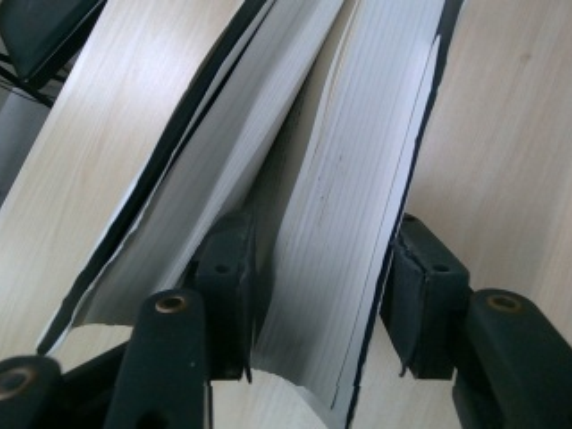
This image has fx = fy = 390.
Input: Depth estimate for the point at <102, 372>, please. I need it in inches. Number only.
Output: 2.5
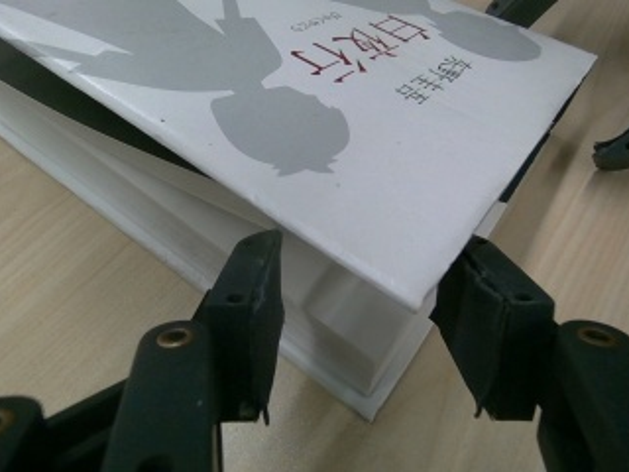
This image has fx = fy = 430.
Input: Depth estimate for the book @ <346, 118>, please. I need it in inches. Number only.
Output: 3.6
